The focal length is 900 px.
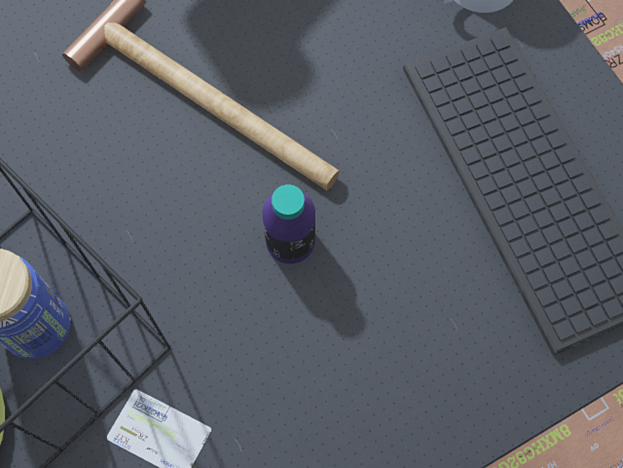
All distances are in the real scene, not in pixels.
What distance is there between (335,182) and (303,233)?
121 millimetres

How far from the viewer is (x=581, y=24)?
203.0cm

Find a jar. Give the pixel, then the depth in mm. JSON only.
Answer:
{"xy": [11, 303], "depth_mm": 770}

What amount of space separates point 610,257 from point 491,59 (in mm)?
258

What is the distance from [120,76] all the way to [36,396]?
422mm

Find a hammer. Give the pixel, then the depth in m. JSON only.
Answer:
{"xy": [192, 88], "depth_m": 0.979}

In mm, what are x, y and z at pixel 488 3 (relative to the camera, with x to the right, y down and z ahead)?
(203, -264, 1026)

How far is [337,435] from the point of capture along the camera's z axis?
0.870 meters

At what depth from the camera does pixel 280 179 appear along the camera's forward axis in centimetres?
96.7

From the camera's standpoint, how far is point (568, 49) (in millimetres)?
1026

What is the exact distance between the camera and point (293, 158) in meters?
0.950

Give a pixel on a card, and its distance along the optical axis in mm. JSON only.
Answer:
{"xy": [158, 432], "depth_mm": 870}

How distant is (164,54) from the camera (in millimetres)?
1022

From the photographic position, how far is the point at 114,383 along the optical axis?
0.888 meters

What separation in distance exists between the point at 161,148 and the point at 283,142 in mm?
136

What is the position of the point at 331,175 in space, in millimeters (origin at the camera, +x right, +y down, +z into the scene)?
(21, -62, 941)

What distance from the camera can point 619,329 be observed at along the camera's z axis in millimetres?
908

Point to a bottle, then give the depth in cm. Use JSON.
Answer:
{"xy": [289, 224], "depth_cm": 85.2}

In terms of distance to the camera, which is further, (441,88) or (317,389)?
(441,88)
